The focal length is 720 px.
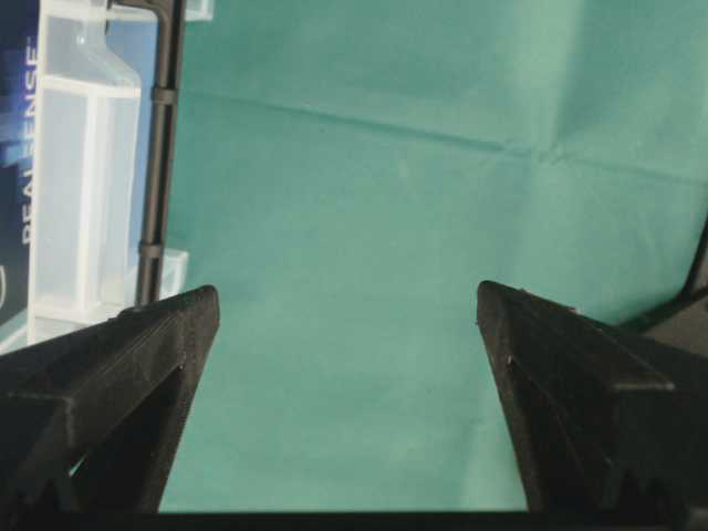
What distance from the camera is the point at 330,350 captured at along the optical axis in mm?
402

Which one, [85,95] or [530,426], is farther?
[85,95]

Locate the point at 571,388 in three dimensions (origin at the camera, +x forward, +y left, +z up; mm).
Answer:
(107, -33, -17)

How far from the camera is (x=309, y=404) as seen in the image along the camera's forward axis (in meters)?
0.412

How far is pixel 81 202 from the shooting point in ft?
0.700

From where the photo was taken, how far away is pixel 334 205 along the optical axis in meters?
0.379

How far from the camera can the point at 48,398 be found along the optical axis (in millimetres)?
91

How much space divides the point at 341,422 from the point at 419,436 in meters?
0.046

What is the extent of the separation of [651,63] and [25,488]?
0.351 m

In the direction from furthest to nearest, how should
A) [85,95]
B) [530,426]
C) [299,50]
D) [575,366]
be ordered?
[299,50], [85,95], [530,426], [575,366]

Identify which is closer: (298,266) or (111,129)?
(111,129)

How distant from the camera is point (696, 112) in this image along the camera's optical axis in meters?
0.357

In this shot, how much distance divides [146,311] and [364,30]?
0.262m

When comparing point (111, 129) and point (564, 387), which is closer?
point (564, 387)

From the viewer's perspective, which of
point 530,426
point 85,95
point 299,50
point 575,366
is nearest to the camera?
point 575,366

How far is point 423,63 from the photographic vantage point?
0.357 m

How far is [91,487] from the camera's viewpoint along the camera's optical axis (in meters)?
0.118

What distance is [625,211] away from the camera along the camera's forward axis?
0.373m

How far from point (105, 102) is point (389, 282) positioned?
0.213 meters

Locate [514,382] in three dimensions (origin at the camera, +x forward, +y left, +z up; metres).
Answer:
(0.136, -0.031, -0.020)

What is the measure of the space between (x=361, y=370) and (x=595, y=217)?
0.495ft

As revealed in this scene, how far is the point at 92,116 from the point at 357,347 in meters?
0.228

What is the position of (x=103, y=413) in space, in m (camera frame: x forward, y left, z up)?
(0.103, 0.035, -0.020)
